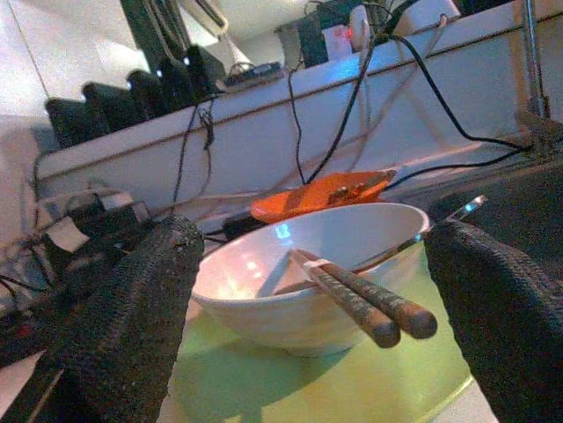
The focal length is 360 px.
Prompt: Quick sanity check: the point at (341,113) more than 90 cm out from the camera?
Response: No.

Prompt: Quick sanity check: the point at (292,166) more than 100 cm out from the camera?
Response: No.

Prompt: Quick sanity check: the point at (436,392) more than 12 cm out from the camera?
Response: Yes.

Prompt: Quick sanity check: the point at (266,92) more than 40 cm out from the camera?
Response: Yes.

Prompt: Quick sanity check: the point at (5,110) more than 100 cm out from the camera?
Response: No.

